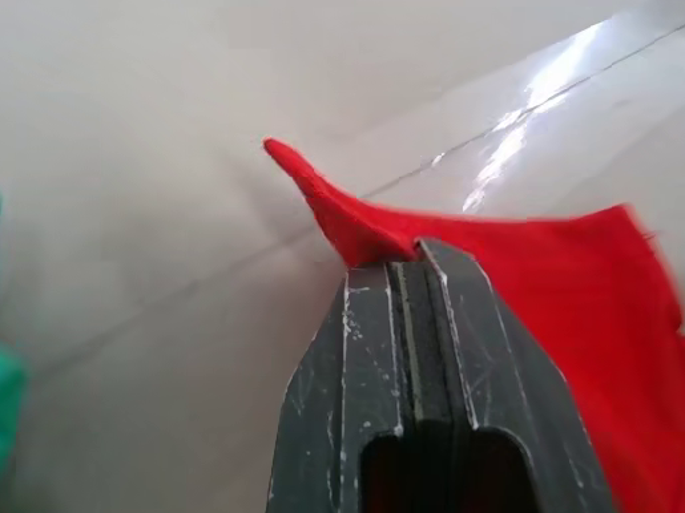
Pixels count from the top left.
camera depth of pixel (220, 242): 124 millimetres
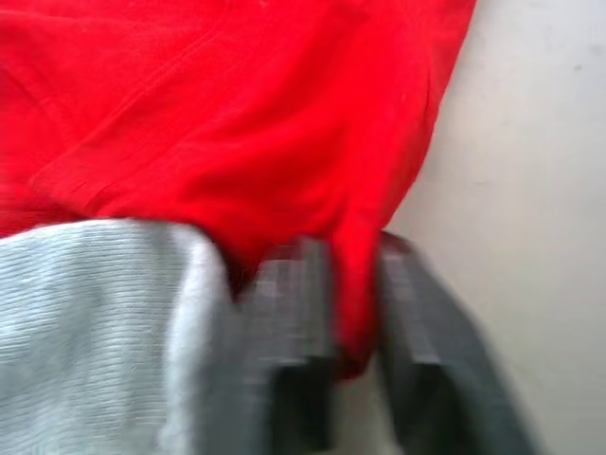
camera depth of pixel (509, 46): 135 millimetres
